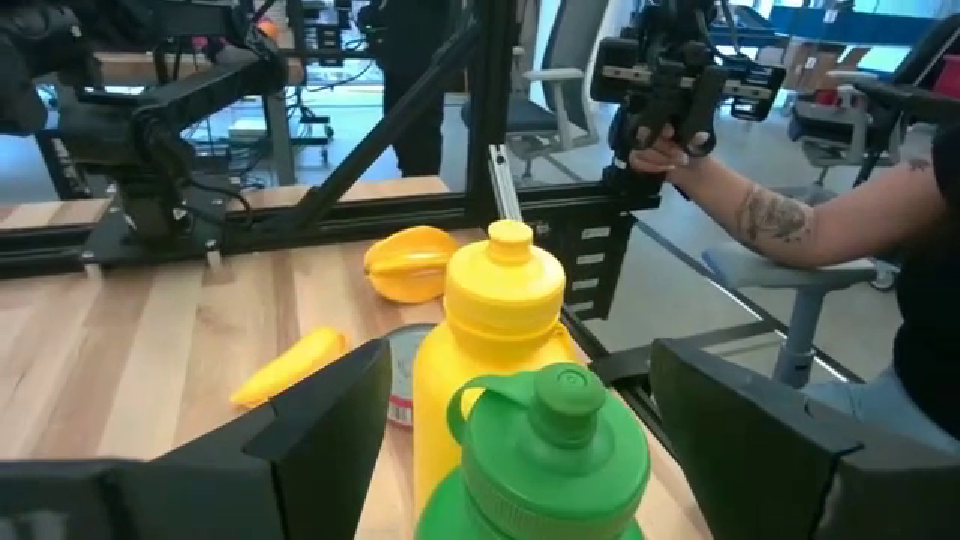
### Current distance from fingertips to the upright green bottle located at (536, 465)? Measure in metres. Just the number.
0.031

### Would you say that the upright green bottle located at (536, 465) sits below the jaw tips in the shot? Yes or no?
yes

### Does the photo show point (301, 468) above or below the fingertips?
below

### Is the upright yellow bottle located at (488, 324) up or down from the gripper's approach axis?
down

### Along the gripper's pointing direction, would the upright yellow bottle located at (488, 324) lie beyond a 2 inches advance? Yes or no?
yes

